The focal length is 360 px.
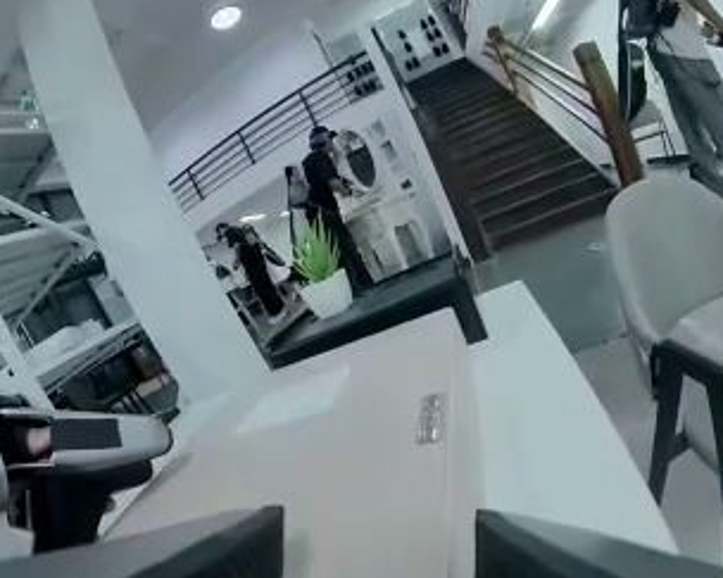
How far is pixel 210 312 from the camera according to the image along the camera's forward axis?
50.38 inches

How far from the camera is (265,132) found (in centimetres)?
683.7

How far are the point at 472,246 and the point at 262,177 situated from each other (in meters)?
5.206

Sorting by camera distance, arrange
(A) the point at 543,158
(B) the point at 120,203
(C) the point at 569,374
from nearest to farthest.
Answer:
(C) the point at 569,374
(B) the point at 120,203
(A) the point at 543,158

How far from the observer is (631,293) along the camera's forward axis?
0.516 meters

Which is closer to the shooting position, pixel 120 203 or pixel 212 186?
pixel 120 203

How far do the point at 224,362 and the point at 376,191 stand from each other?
2.336m

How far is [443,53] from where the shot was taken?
275.20 inches

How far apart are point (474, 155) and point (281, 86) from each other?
4627 millimetres

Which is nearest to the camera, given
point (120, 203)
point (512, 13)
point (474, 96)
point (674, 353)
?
point (674, 353)

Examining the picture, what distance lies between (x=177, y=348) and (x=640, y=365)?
1329 mm

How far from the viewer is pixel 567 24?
13.139 feet

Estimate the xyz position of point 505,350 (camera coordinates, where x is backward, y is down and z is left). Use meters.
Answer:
(-0.319, 0.057, -0.136)

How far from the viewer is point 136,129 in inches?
48.79

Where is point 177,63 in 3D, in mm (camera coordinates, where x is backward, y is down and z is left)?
(-5937, -4300, 3440)

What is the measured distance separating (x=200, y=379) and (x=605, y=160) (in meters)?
3.669

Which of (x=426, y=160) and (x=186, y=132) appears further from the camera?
(x=186, y=132)

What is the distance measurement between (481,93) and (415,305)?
5.439 meters

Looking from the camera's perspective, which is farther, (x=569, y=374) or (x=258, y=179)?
(x=258, y=179)

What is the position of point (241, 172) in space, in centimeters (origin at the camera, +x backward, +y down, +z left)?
(-684.1, -230.9, 234.4)

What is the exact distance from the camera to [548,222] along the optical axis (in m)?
2.839

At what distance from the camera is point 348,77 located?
6702 millimetres

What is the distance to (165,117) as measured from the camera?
6.534 meters
